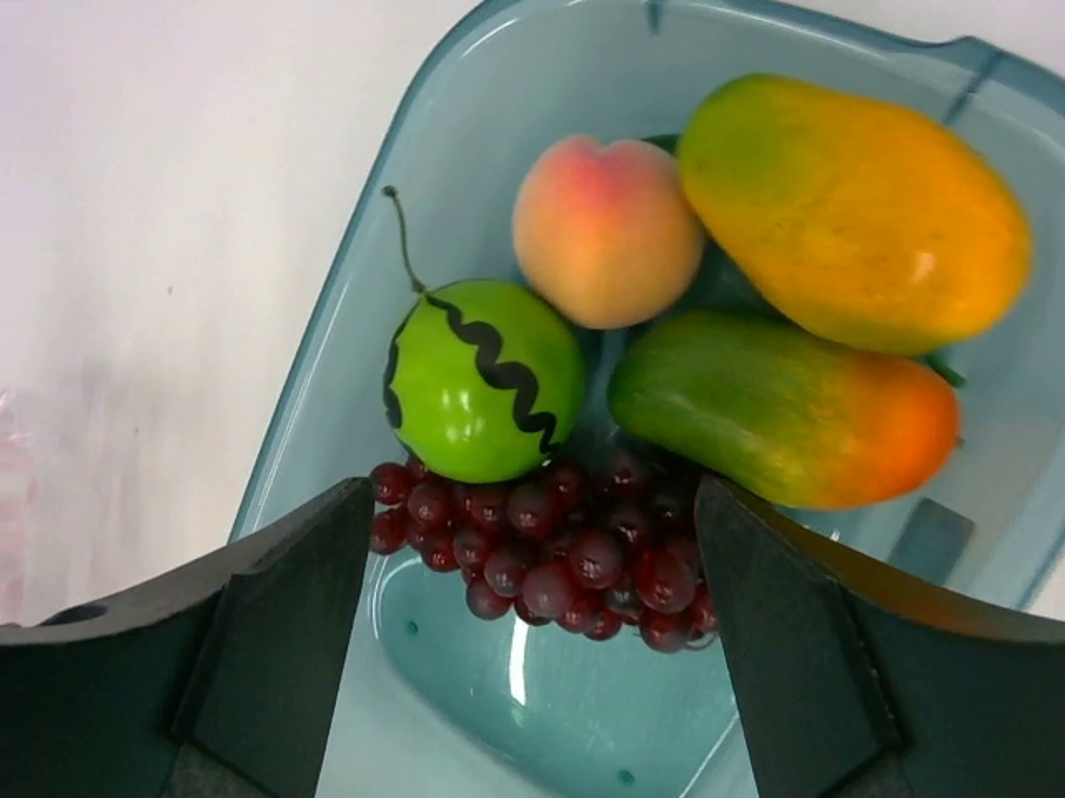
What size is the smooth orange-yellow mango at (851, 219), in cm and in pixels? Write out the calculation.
Real size ≈ 10.3 cm
Endpoints: (681, 176), (1029, 265)
Apparent size = √((1029 - 681)² + (265 - 176)²) = 359 px
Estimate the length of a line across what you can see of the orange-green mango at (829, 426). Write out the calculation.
Real size ≈ 11.7 cm
Endpoints: (619, 361), (945, 462)
Apparent size = √((945 - 619)² + (462 - 361)²) = 341 px
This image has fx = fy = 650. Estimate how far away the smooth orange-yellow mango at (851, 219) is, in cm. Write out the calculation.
Depth = focal length · real size / apparent size = 650 · 10.3 / 359 = 18.6 cm
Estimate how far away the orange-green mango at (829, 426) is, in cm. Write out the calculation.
Depth = focal length · real size / apparent size = 650 · 11.7 / 341 = 22.3 cm
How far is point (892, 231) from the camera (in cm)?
17.5
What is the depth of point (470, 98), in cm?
25.7
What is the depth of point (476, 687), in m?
0.329
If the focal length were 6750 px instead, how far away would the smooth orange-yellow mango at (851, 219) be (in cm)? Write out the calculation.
Depth = focal length · real size / apparent size = 6750 · 10.3 / 359 = 193.7 cm
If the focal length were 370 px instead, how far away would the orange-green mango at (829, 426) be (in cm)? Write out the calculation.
Depth = focal length · real size / apparent size = 370 · 11.7 / 341 = 12.7 cm
